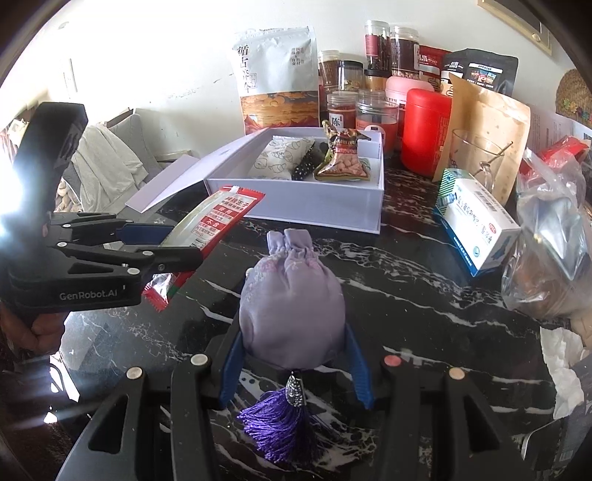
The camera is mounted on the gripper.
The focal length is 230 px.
The true width of the lilac drawstring pouch at 292,306 is 50 mm.
Relative to the camera, the purple tassel at 280,423 sits at a depth of 108 mm.
Straight-line distance, the packet at 274,64 to the purple tassel at 280,423: 520 mm.
The real-world distance between the lilac drawstring pouch at 292,306 and the box at 480,226 is approximately 220 mm.
As for the packet at 274,64 and the lilac drawstring pouch at 292,306, the farther away is the packet.
